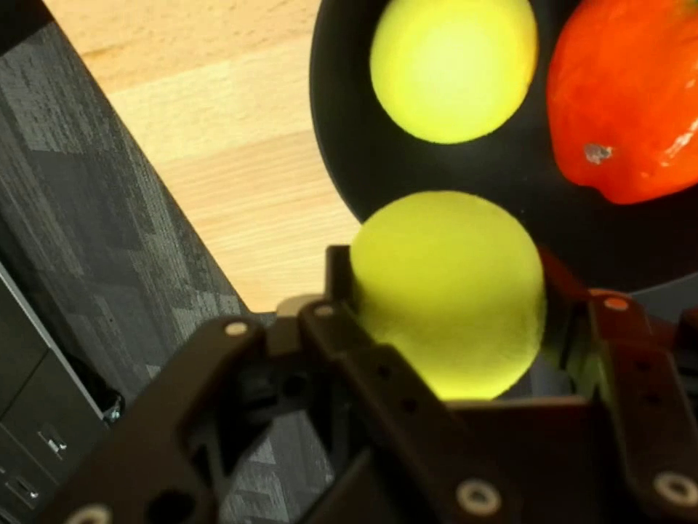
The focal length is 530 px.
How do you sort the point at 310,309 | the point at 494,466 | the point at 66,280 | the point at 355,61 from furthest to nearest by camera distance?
the point at 66,280 > the point at 355,61 > the point at 310,309 > the point at 494,466

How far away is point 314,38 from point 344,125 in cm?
4.0

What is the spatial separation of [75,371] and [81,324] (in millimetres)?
300

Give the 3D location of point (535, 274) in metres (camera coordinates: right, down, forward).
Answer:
(0.048, 0.003, 0.137)

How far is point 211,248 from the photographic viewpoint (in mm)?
334

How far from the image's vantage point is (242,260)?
0.335 m

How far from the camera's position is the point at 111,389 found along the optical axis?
2.284m

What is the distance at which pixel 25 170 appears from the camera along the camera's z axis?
1515mm

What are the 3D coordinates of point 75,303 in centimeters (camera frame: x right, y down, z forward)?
(-95.9, 14.4, 189.4)

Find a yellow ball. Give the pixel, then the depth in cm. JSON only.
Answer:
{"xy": [446, 284], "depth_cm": 13.3}

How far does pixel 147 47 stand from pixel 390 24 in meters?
0.135

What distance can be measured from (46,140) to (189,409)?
1580mm

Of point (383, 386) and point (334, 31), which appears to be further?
point (334, 31)

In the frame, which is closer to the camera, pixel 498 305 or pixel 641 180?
pixel 498 305

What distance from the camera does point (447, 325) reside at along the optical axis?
132mm

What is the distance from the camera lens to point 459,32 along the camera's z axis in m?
0.159

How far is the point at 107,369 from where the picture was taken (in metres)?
2.176

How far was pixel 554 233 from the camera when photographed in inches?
9.21
